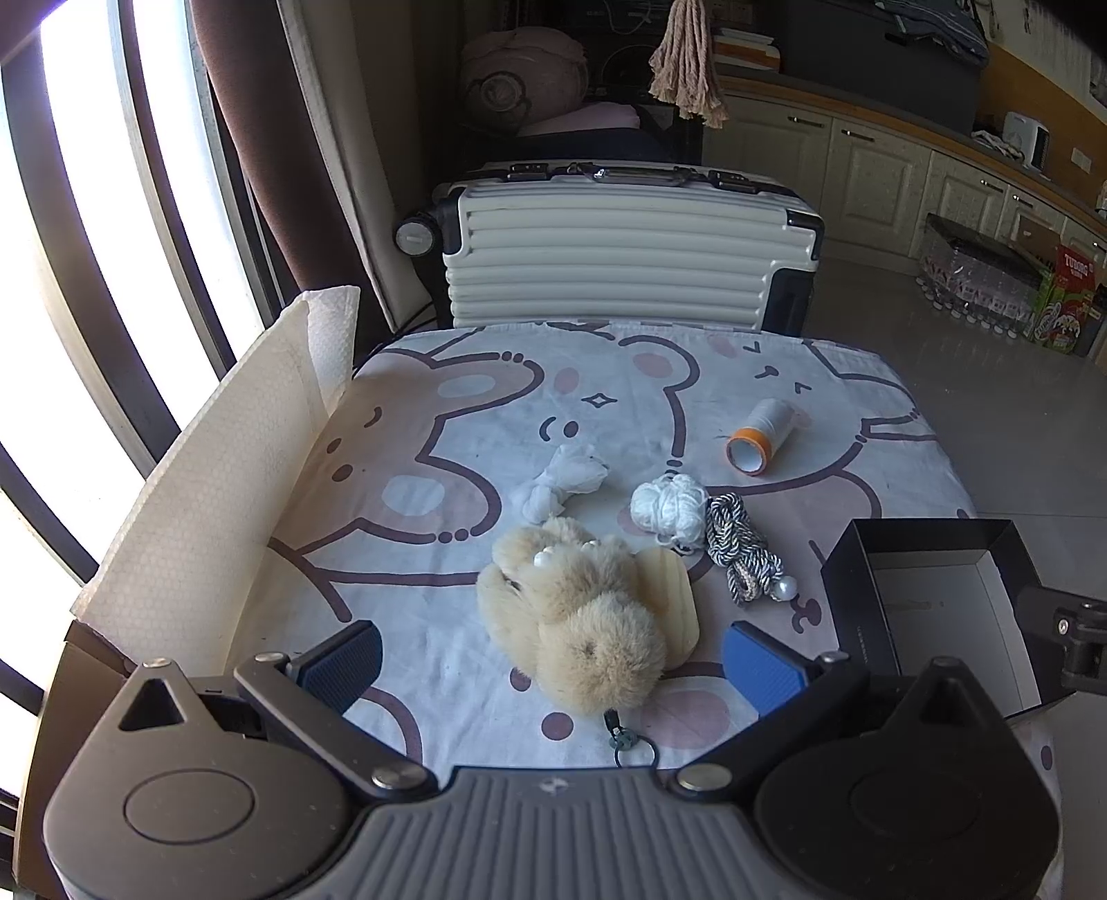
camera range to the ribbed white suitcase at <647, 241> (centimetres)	55.7
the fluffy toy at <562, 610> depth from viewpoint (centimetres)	30.7
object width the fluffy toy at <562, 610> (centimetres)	9.5
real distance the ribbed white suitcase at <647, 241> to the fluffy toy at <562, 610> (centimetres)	46.9
